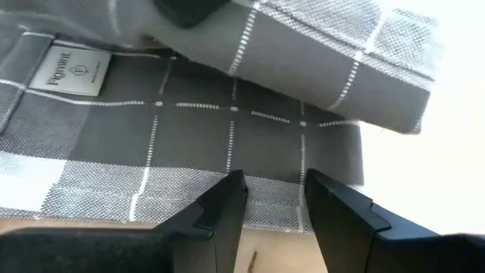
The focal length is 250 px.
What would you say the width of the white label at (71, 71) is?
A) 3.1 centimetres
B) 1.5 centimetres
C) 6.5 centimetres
A
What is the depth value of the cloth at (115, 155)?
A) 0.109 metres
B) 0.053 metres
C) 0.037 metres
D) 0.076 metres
A
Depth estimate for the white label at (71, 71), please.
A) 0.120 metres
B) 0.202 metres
A
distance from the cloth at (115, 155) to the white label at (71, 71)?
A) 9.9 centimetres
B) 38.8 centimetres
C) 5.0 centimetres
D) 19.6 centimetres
C
